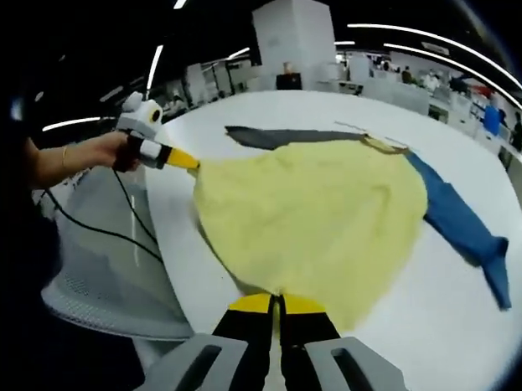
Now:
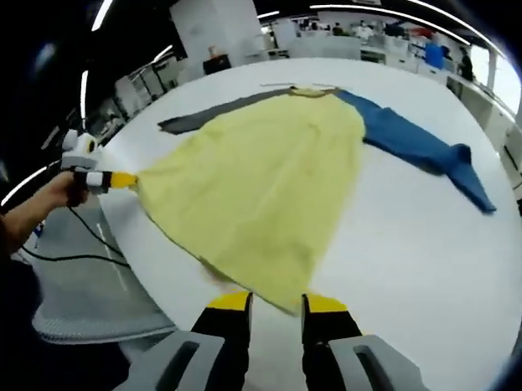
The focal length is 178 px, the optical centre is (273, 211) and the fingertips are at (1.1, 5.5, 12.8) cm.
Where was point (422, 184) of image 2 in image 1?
[460, 273]
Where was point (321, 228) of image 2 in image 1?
[371, 293]
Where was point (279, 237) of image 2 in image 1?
[333, 292]
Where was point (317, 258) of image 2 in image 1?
[361, 317]
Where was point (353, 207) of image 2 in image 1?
[400, 281]
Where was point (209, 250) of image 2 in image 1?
[262, 283]
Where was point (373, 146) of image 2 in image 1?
[427, 223]
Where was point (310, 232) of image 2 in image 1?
[361, 295]
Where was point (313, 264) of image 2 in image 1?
[356, 323]
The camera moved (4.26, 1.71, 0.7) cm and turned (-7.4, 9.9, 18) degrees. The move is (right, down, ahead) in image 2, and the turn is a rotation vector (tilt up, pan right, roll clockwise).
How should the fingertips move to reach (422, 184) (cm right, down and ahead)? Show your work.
Same point in image 1: (460, 273)
Lens distortion: too large to triangulate
Depth ≈ 15.7 cm
Right of the camera ≈ 18.1 cm
Down from the camera ≈ -3.3 cm
From the fingertips = (right, down, depth) − fingertips = (18.1, -3.3, 15.7) − (1.1, 5.5, 12.8) = (17.0, -8.8, 2.9) cm
If I closed now, would that point be between the fingertips? no
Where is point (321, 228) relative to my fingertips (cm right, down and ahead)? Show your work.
Same point in image 1: (371, 293)
Lens distortion: too large to triangulate
Depth ≈ 15.9 cm
Right of the camera = (x − centre x) × depth / focal length = (321 − 273) × 15.9 / 178 = 4.3 cm
Down from the camera = (y − centre y) × depth / focal length = (228 − 211) × 15.9 / 178 = 1.5 cm
From the fingertips = (right, down, depth) − fingertips = (4.3, 1.5, 15.9) − (1.1, 5.5, 12.8) = (3.2, -4.0, 3.1) cm
If I closed now, would that point be between the fingertips? no
